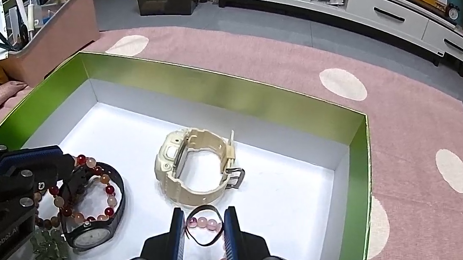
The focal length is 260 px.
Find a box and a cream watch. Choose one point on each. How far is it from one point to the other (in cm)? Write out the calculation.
Box: pixel (301, 148), depth ≈ 21.5 cm
Cream watch: pixel (185, 141), depth ≈ 20.4 cm
Gap in the image plane ≈ 10.0 cm
Depth gap = 21.5 - 20.4 = 1.1 cm
Distance = sqrt(gap in the image plane^2 + depth gap^2) = sqrt(10.0^2 + 1.1^2) = 10.1 cm
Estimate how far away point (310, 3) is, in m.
1.34
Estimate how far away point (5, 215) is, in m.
0.08
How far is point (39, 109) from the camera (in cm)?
20.7
